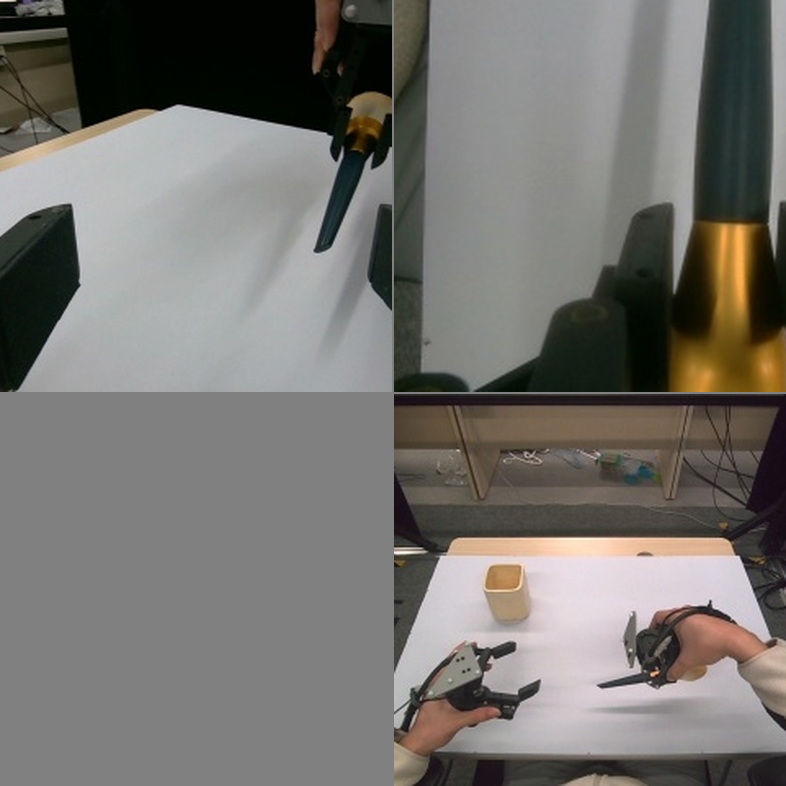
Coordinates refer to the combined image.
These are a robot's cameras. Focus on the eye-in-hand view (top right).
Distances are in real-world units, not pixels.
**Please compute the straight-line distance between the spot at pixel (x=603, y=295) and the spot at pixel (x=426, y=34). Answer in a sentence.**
My estimate is 0.206 m.

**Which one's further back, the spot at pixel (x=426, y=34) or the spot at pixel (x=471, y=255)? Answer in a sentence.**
The spot at pixel (x=426, y=34) lies farther out.

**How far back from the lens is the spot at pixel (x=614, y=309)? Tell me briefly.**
Looks like 0.069 m.

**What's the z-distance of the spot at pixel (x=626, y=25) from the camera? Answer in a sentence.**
I'd estimate 0.172 m.

